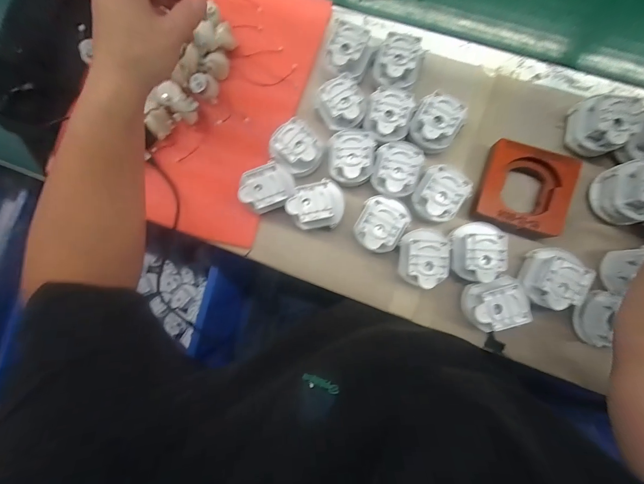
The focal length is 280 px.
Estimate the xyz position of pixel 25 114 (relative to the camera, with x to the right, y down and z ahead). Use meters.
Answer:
(-0.433, -0.187, 0.416)

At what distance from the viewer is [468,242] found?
12.97 inches

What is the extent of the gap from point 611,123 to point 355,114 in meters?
0.28

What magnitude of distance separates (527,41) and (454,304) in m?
0.37

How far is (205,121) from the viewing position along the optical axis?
40.8 centimetres

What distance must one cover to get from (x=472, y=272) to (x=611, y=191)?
18.9 cm

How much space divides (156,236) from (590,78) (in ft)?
3.10

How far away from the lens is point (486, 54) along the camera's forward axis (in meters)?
0.39

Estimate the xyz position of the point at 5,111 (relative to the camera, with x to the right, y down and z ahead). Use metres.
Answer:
(-0.425, -0.175, 0.382)

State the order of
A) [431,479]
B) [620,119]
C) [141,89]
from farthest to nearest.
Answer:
[620,119] > [141,89] > [431,479]

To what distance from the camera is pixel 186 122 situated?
0.40 m

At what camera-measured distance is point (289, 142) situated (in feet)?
1.16

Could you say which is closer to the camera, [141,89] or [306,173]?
[141,89]

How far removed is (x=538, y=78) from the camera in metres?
0.38

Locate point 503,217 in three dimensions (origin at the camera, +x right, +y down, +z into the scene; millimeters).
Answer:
(220, -29, 346)

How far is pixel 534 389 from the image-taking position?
0.29 m

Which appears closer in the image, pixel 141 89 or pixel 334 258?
pixel 141 89

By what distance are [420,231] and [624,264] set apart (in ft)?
0.76

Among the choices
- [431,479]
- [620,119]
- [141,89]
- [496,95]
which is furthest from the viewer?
[496,95]

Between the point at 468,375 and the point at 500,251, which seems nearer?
the point at 468,375

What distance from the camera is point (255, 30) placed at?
40.8 cm

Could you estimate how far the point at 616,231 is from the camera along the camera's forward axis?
0.34 metres

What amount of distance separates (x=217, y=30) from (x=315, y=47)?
133 millimetres
